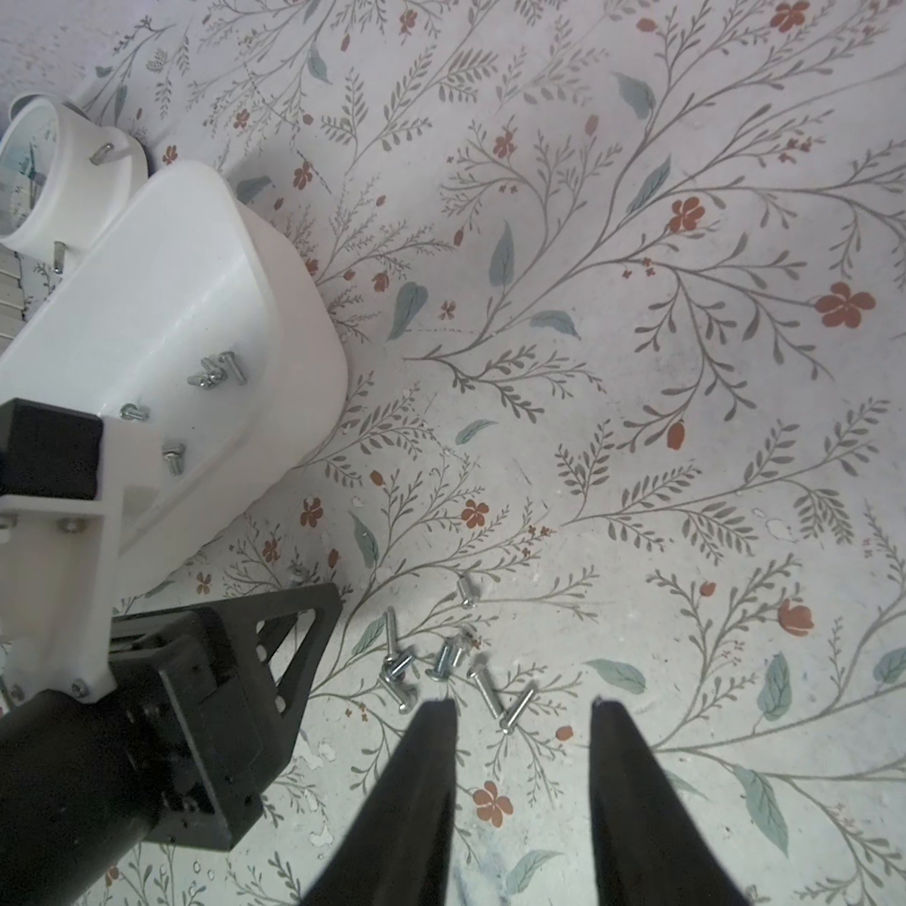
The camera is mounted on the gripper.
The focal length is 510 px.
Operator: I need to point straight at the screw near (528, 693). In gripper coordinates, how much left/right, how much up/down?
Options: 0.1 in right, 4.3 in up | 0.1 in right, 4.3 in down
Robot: 0.1 in right, 4.3 in down
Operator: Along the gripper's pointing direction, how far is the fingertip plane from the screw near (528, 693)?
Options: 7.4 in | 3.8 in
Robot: 3.8 in
